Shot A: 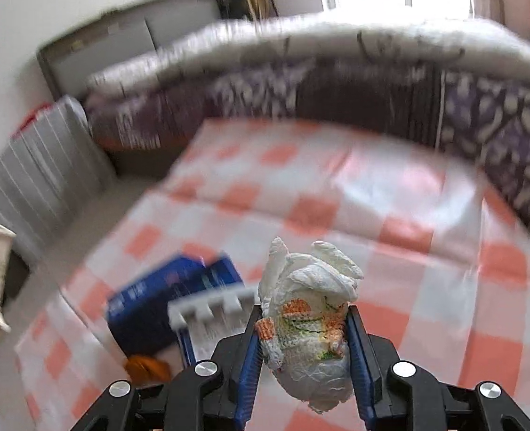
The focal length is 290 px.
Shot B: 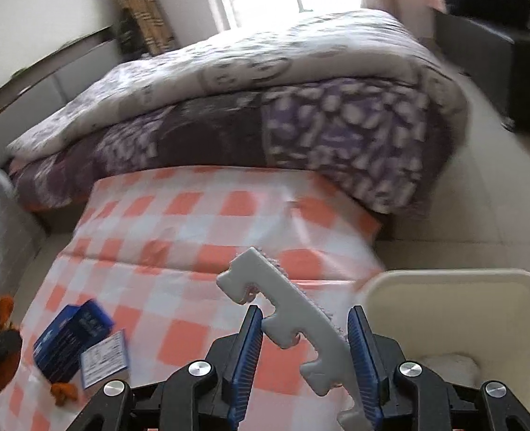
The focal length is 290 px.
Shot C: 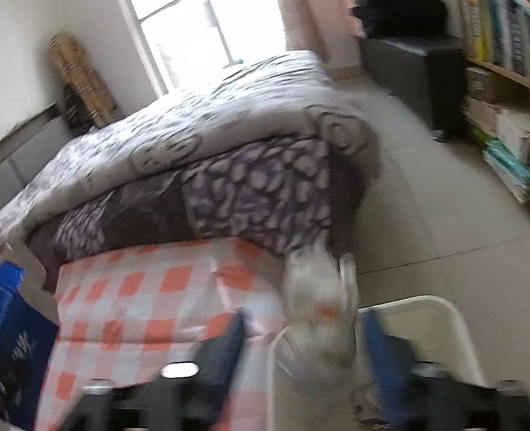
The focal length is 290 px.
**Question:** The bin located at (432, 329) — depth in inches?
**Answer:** The photo places the bin located at (432, 329) at a depth of 11.3 inches.

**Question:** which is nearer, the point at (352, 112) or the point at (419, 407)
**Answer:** For the point at (352, 112) versus the point at (419, 407), closer to the camera is the point at (419, 407).

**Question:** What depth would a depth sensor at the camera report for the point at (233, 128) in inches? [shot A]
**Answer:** The point at (233, 128) lies at roughly 23.9 inches from the camera.

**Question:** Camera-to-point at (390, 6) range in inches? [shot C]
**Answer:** The point at (390, 6) is at a depth of 44.5 inches.

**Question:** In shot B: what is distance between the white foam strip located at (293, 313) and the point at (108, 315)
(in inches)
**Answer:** Between the white foam strip located at (293, 313) and the point at (108, 315), the distance is 14.0 inches.

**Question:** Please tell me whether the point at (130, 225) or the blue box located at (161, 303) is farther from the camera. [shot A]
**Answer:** Seen from the camera, of the point at (130, 225) and the blue box located at (161, 303) the further one is the point at (130, 225).

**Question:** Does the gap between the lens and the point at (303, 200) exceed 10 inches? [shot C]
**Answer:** yes

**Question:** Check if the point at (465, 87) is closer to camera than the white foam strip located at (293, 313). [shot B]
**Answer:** no

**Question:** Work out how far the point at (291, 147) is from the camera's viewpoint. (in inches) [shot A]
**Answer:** The camera is separated from the point at (291, 147) by 18.6 inches.

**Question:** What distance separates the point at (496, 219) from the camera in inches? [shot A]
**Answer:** Seen from the camera, the point at (496, 219) lies at a depth of 10.3 inches.

